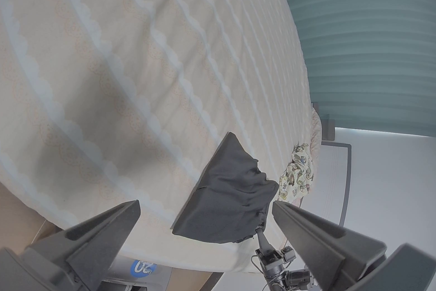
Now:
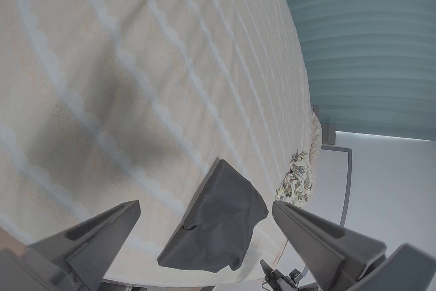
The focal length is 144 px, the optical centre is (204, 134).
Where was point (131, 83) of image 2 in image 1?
[163, 58]
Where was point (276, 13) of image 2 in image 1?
[277, 11]
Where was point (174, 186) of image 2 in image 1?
[195, 155]
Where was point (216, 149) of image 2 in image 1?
[229, 126]
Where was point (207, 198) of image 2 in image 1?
[222, 169]
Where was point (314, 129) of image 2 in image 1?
[314, 124]
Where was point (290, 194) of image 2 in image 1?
[292, 183]
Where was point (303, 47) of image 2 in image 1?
[303, 45]
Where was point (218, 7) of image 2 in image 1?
[229, 3]
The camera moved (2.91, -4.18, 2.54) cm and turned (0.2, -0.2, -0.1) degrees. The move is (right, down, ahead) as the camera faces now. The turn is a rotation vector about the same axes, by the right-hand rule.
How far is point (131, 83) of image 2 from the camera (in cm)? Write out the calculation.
In image 1: (163, 58)
Lens distortion: too large to triangulate
Depth ~ 14.8 cm
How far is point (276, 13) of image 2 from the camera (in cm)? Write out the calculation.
In image 1: (277, 11)
Lens distortion: too large to triangulate
Depth ~ 49.1 cm
